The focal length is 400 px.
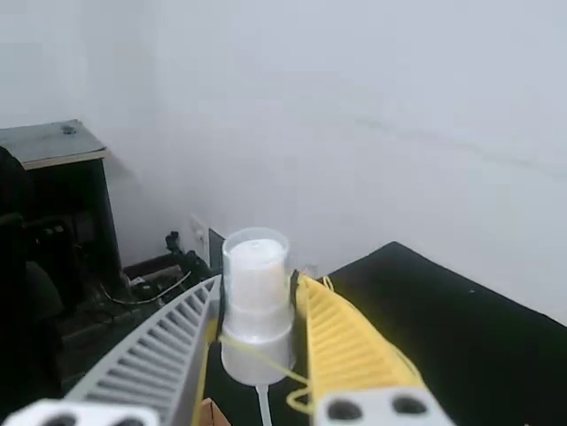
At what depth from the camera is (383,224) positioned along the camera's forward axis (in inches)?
30.67

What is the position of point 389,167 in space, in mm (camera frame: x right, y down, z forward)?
(209, -73, 729)

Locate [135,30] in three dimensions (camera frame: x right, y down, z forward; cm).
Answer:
(-46.9, -59.7, 136.9)

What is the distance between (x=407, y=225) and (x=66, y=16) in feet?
4.50

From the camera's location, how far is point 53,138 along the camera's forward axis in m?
1.50

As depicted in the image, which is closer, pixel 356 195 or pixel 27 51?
pixel 356 195

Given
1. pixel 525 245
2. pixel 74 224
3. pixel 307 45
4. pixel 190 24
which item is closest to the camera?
pixel 525 245

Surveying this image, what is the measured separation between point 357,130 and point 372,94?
2.91 inches

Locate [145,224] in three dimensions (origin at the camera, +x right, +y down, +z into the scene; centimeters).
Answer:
(-54.5, 7.4, 171.9)

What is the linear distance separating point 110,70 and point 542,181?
1.45 meters

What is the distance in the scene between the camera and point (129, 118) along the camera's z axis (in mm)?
1565

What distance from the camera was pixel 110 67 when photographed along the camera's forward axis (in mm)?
1507

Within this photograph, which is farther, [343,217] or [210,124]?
[210,124]

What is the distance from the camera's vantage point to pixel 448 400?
507 millimetres

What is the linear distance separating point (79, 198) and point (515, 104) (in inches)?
59.26

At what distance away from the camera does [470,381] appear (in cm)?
53.3

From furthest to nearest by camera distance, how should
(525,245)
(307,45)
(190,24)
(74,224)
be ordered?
(74,224), (190,24), (307,45), (525,245)

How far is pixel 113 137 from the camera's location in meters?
1.61

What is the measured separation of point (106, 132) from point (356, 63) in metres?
1.17

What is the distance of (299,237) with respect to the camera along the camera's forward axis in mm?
1000

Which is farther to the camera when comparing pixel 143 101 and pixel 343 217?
pixel 143 101

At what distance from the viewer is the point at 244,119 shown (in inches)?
41.27

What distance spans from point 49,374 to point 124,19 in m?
1.16
